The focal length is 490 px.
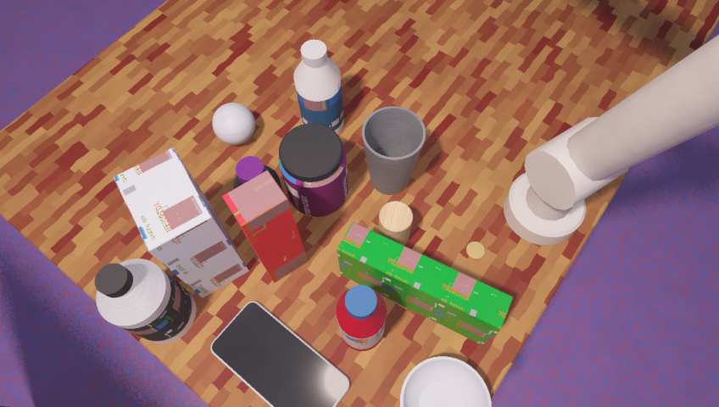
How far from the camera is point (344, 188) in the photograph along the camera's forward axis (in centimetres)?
61.1

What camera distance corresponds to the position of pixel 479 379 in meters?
0.515

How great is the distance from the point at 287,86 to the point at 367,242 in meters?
0.321

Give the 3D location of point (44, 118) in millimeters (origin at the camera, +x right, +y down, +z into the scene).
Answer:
(-457, -124, 711)

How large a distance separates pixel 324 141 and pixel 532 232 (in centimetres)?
27.3

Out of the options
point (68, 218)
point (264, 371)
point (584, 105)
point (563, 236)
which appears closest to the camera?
point (264, 371)

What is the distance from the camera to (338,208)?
0.632 m

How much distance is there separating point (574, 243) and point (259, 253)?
0.389 meters

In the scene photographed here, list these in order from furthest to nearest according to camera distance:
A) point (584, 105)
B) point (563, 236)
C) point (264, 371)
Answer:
point (584, 105) > point (563, 236) > point (264, 371)

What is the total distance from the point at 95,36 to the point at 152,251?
1.617 m

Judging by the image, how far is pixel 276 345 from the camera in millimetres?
559

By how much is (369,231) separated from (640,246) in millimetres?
1145

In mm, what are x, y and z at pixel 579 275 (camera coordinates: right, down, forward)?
(599, 197, 1334)

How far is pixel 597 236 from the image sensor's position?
138.4 cm

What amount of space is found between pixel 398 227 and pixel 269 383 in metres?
0.225

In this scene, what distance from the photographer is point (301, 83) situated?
23.46 inches

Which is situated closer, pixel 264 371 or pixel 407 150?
pixel 264 371

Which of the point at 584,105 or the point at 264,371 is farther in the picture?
the point at 584,105

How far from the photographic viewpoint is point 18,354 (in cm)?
126.3

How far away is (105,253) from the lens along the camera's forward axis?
61.8 centimetres

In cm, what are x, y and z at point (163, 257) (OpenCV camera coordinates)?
(-18.7, 5.1, 46.7)

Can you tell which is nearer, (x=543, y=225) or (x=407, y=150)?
(x=543, y=225)

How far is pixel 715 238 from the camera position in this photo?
1.376 m
